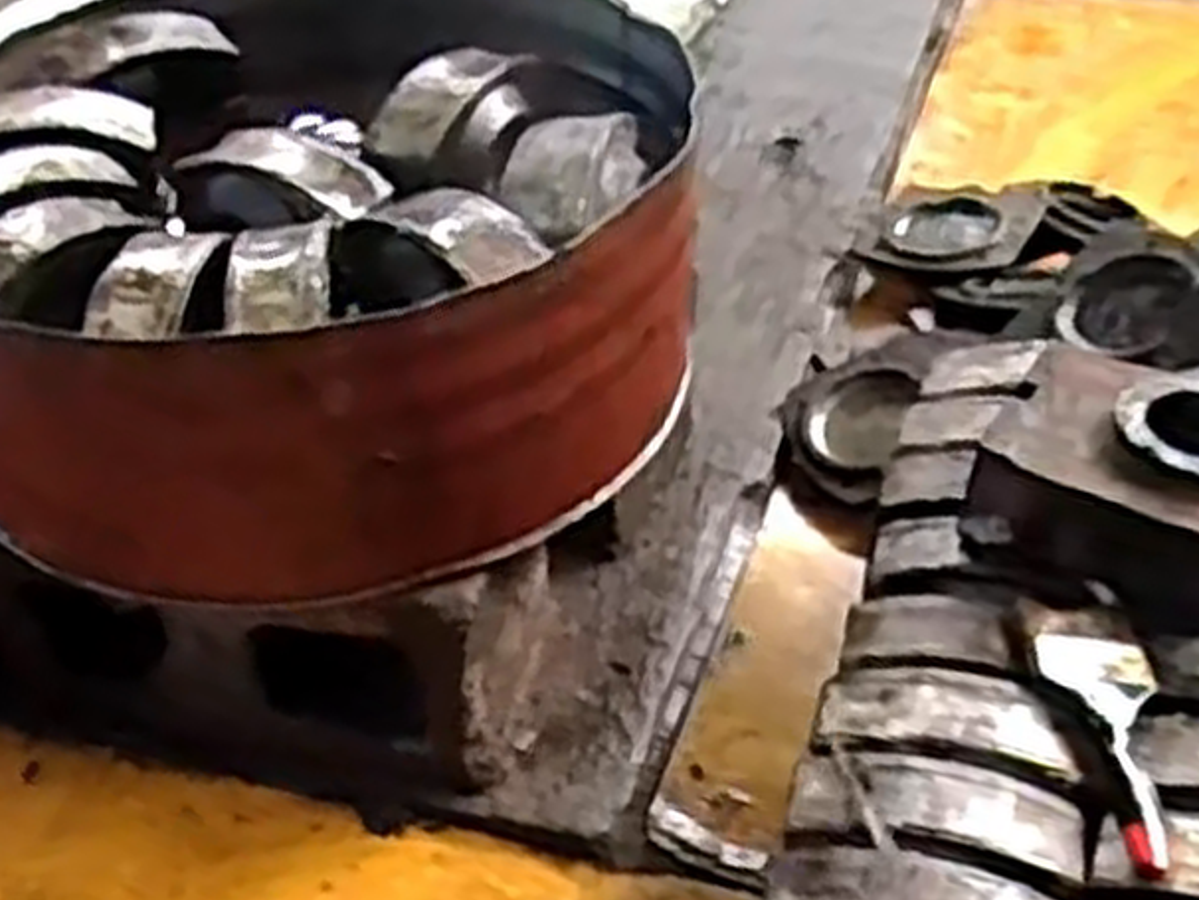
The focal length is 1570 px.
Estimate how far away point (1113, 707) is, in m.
0.892
